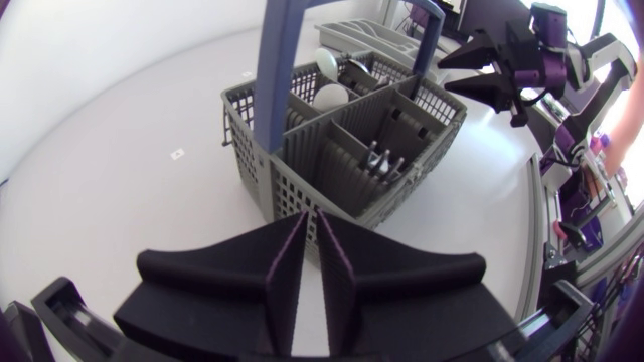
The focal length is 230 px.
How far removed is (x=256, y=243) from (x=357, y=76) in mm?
241

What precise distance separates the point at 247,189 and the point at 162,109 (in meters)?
0.246

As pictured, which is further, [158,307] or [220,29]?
[220,29]

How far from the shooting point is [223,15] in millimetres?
538

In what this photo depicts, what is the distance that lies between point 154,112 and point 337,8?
0.949m

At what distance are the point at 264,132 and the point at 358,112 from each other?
0.102 meters

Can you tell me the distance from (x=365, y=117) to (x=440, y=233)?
170 mm

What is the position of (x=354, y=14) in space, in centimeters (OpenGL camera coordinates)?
(22.5, 80.2, -101.8)

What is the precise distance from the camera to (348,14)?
0.986m

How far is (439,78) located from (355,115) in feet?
1.382

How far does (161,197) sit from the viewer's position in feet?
0.746

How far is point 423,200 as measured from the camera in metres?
0.270

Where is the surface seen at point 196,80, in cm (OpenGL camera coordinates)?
(-23.5, 16.9, -39.9)

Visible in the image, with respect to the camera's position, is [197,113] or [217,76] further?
[217,76]

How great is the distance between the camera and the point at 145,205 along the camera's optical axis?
0.711 ft

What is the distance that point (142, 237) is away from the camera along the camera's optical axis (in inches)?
7.51

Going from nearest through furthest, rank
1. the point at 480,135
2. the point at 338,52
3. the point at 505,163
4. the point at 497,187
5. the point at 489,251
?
the point at 489,251
the point at 497,187
the point at 505,163
the point at 480,135
the point at 338,52

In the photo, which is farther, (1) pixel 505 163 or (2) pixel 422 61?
(1) pixel 505 163

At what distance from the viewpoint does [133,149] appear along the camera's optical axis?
0.267 m

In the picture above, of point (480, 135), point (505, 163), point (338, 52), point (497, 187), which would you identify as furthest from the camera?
point (338, 52)

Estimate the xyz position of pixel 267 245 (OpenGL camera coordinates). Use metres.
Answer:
(-0.013, -0.023, -0.060)

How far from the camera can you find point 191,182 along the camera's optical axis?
0.249 metres

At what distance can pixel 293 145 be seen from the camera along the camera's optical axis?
0.169 meters
